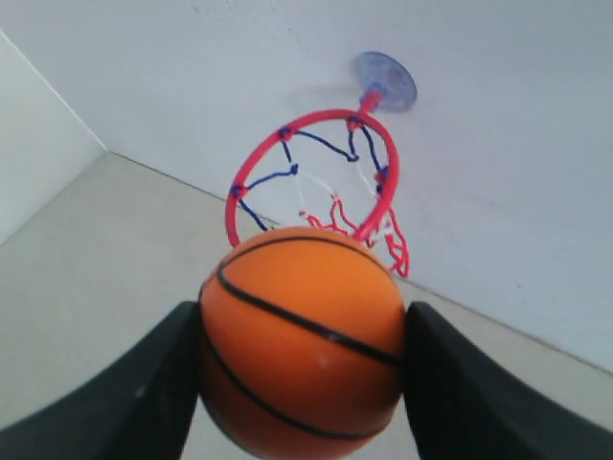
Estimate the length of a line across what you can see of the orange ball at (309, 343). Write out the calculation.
Actual size ≈ 4.6 cm
Opposite edges: (203, 343), (403, 343)
Size in pixels = 403 - 203 = 200 px
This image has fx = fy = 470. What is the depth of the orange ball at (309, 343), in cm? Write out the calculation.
Depth = focal length × actual size / size in pixels = 470 × 4.6 / 200 = 10.8 cm
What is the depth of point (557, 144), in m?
0.217
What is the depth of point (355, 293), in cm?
10.5
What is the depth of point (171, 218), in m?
0.686
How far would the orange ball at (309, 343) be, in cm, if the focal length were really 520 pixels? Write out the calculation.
Depth = focal length × actual size / size in pixels = 520 × 4.6 / 200 = 12.0 cm
